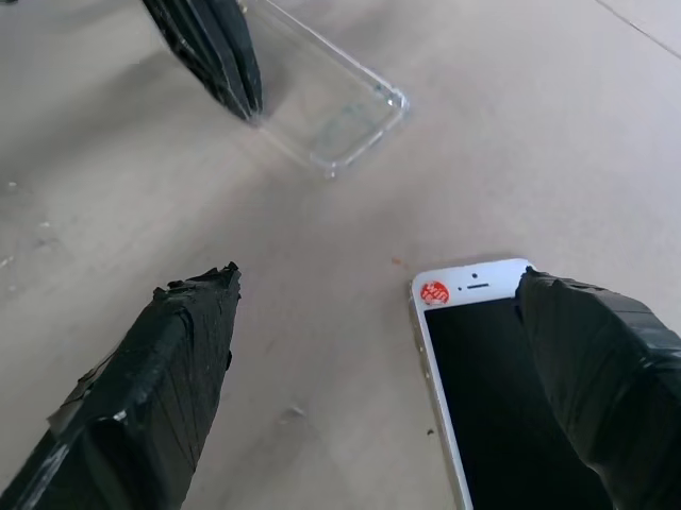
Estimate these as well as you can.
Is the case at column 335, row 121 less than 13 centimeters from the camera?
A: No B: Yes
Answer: A
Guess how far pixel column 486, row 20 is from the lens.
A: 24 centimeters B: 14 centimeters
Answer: A
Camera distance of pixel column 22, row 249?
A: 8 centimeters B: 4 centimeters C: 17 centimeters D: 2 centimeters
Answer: C
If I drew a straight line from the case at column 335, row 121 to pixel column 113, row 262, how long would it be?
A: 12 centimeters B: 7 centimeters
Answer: A
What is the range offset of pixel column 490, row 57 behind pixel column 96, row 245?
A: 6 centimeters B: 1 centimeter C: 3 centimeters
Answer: A
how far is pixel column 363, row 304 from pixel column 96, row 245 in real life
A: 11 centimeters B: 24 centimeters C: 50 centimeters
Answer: A
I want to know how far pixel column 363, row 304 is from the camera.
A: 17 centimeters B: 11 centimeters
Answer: A
